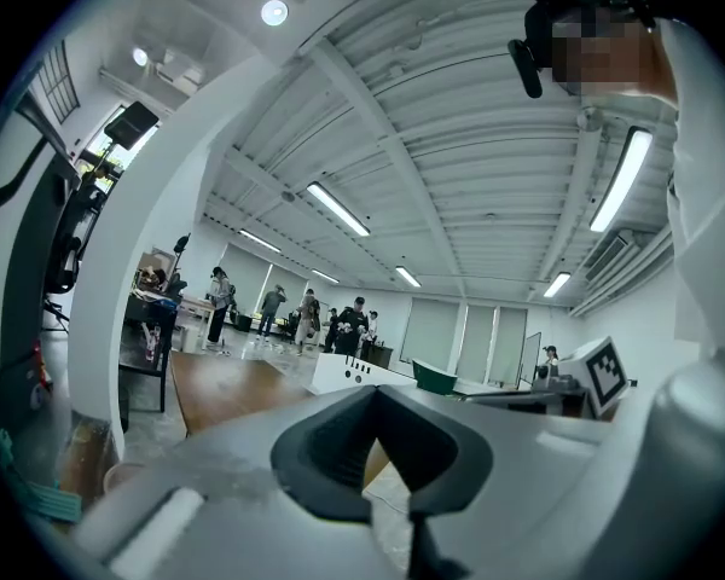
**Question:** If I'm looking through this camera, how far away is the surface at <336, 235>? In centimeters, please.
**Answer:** Around 346.0 centimeters.

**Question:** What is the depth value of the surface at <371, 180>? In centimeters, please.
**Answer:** 214.0 centimeters.

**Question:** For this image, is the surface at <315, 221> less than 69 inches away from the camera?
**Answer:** no

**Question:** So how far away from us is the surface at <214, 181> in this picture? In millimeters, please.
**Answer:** It's about 2643 millimeters away.

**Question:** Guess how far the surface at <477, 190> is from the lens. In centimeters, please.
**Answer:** About 175.5 centimeters from the camera.

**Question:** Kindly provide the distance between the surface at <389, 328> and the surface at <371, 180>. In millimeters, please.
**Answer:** I'd say 3750 millimeters.

